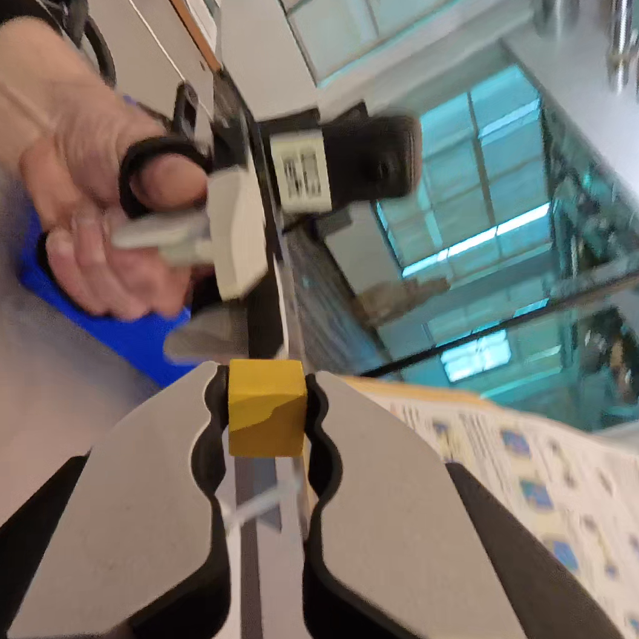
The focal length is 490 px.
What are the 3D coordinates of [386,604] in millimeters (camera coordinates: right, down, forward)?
(9, 41, 63)

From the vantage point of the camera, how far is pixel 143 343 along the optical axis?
45.6 cm

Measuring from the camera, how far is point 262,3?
4.878 metres

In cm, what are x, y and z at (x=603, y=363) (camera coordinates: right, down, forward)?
(284.7, 56.5, 534.7)

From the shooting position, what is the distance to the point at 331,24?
5.242 meters

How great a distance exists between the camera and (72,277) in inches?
9.09

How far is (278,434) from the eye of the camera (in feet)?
0.406

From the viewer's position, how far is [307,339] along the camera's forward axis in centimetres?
440.0

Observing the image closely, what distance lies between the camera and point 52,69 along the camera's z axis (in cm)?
25.5

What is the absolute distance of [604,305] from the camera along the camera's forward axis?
4985mm

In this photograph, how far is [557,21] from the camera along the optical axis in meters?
4.766
